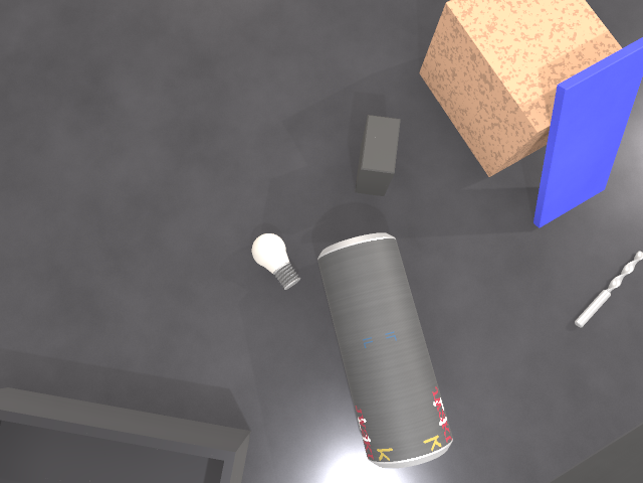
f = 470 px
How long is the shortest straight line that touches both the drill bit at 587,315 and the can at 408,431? 0.112 m
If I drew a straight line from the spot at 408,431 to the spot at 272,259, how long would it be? 0.135 m
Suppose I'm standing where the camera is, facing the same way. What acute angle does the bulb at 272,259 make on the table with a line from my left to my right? 54 deg
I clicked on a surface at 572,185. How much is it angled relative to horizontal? 60 deg
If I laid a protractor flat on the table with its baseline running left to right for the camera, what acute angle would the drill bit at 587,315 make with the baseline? 44 deg
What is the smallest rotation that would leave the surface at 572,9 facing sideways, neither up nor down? 90 deg
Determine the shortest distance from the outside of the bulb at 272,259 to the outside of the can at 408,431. 0.016 m
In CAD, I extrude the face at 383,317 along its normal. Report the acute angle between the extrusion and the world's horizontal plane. 86 deg
